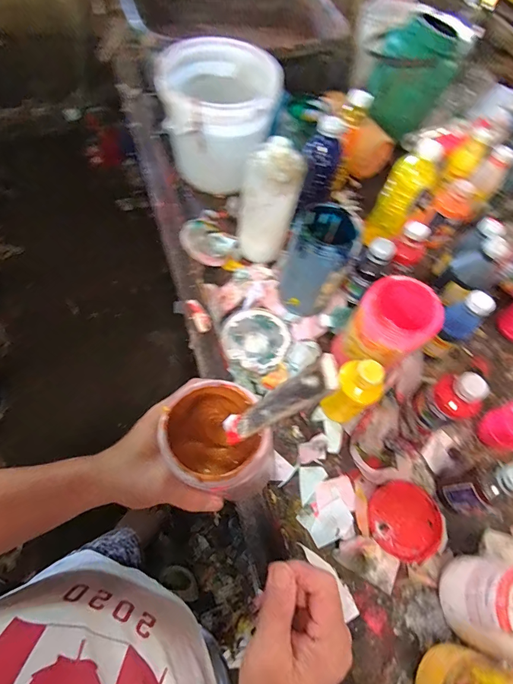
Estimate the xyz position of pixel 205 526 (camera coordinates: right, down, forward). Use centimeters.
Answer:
(-18.6, 66.9, 133.4)

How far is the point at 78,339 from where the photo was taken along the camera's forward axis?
1.74 m

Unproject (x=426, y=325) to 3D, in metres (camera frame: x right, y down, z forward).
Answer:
(0.205, -0.020, 0.446)

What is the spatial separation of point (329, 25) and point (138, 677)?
1174 millimetres

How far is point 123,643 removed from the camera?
31.0 centimetres

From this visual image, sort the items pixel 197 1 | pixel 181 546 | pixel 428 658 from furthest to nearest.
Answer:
pixel 181 546
pixel 197 1
pixel 428 658

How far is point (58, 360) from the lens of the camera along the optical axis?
67.17 inches

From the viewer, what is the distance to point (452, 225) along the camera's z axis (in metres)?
0.68

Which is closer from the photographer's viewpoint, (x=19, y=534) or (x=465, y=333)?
(x=19, y=534)

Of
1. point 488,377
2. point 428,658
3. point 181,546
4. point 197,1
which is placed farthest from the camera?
point 181,546

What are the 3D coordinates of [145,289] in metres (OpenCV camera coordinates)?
(-0.544, -0.258, 1.813)

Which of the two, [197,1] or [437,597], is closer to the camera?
[437,597]

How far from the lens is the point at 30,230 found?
1880 mm

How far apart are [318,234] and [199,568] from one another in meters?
1.20

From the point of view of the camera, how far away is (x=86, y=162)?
210.8 centimetres

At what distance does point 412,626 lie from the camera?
45.2 cm

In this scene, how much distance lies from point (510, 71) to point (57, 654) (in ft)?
4.91

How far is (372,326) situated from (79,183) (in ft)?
7.05

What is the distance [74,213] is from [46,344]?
80.7cm

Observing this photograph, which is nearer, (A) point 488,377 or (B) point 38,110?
(A) point 488,377

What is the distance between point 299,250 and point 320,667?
0.44 m

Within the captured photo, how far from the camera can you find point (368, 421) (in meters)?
0.55

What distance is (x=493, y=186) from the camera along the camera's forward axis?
0.72 metres
